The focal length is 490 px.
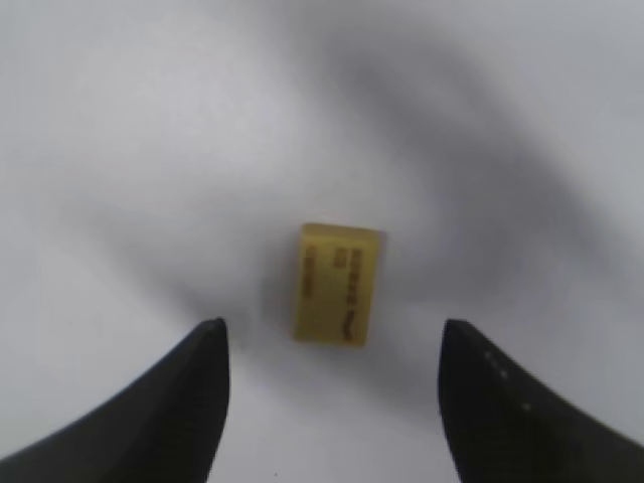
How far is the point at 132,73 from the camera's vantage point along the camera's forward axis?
133 mm

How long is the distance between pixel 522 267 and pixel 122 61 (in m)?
0.127

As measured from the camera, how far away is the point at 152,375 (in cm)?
9.0

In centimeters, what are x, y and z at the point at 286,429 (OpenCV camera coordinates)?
(-1.2, 6.8, 16.3)

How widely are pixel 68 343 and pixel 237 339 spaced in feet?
0.171

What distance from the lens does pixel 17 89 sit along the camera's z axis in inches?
5.28

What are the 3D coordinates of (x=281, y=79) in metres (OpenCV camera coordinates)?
(-0.011, -0.038, 0.133)

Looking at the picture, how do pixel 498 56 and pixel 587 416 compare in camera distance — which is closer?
pixel 587 416

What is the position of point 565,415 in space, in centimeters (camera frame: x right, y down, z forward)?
(3.8, 3.0, 7.8)

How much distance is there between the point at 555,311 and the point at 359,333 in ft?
0.201

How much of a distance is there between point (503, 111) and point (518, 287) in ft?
0.173

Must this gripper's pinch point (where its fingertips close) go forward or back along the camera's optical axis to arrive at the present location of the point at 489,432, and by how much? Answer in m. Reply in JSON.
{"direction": "back", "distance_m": 0.032}

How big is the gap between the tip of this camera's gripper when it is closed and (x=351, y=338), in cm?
2.3

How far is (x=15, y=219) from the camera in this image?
0.472 feet

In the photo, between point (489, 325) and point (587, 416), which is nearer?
point (587, 416)

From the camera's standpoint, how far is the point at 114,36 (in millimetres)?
131

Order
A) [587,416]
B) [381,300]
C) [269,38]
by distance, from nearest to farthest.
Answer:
[587,416] → [269,38] → [381,300]

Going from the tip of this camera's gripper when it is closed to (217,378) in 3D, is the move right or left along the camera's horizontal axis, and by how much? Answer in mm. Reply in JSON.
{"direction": "left", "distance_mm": 25}

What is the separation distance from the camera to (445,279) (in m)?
0.149

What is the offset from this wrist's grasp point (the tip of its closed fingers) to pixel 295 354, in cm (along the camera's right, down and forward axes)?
(-1.1, 1.0, 3.5)

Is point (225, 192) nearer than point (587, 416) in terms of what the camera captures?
No

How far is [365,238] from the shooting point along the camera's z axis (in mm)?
138

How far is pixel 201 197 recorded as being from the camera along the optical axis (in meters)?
0.142

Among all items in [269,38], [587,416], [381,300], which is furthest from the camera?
[381,300]

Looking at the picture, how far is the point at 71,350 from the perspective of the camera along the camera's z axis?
15.5 cm

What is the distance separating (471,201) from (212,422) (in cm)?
9.0

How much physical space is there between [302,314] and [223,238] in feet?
0.105
